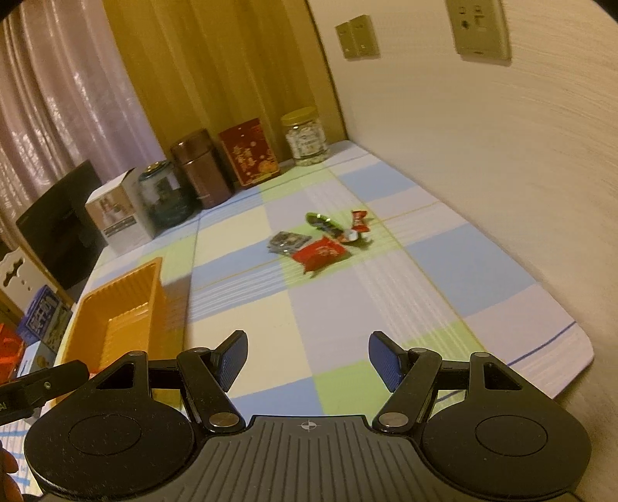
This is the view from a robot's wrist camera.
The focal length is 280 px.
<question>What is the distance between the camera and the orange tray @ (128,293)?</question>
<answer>Approx. 47.3 centimetres.</answer>
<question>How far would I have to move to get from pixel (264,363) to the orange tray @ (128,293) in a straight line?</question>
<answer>Approx. 33.1 centimetres.</answer>
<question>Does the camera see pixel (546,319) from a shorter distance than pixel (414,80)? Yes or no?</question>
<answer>Yes.</answer>
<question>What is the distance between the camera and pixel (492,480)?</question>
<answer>Approx. 3.3 centimetres.</answer>
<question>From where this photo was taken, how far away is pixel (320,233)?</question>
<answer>Approx. 48.2 centimetres.</answer>
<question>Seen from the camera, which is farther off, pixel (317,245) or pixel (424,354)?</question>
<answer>Pixel (317,245).</answer>
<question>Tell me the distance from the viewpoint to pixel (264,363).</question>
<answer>Approx. 32.5 centimetres.</answer>
